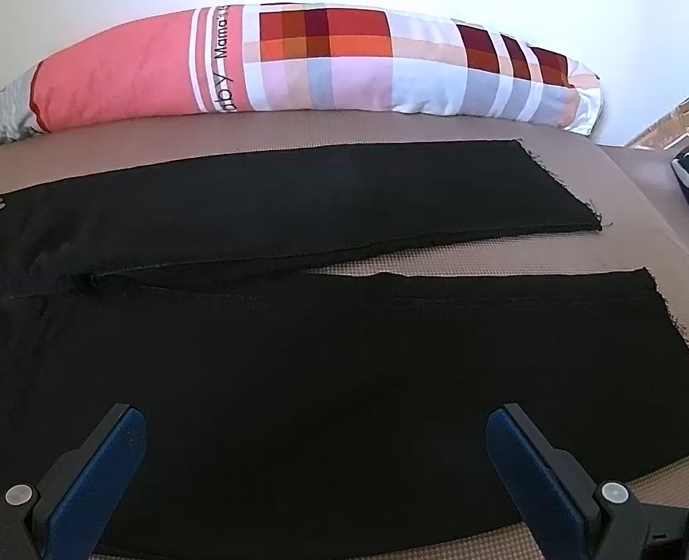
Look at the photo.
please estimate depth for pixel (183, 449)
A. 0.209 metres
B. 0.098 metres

A.

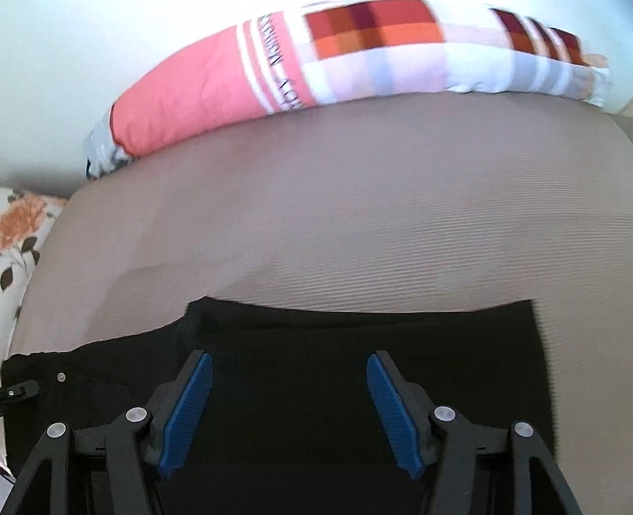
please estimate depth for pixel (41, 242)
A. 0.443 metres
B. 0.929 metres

A.

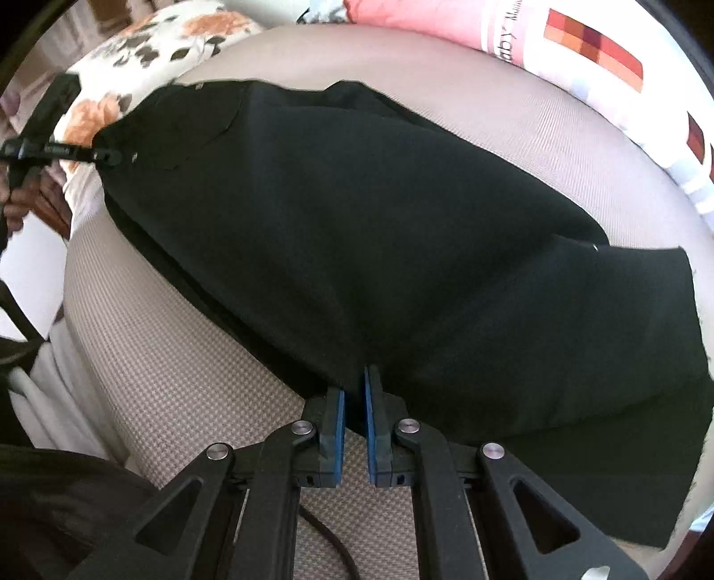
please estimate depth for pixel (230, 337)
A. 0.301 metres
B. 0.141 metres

B.

